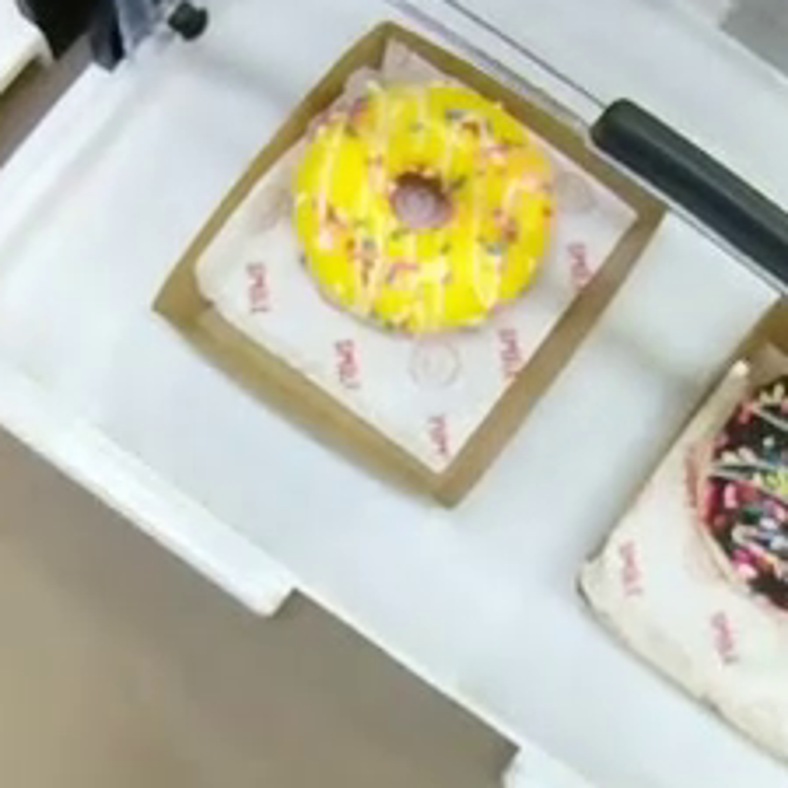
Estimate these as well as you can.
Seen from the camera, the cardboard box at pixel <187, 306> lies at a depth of 17.0in.
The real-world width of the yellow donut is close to 3.6in.
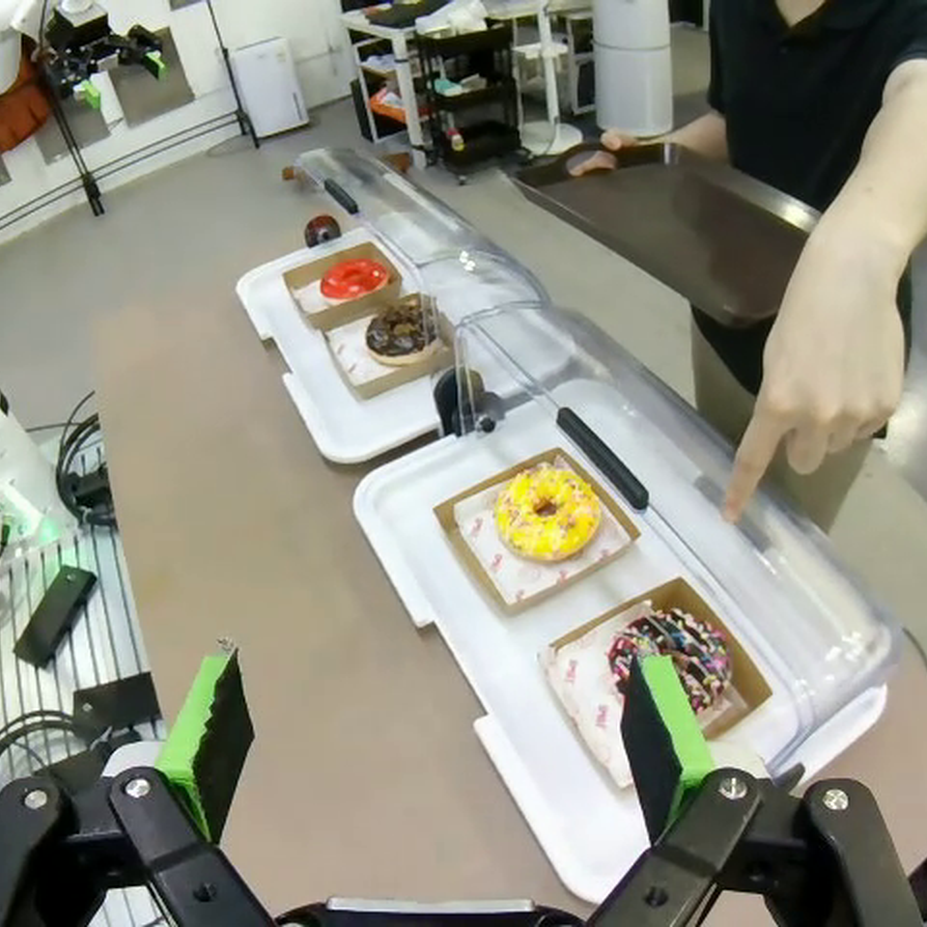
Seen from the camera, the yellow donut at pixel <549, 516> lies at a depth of 24.9in.
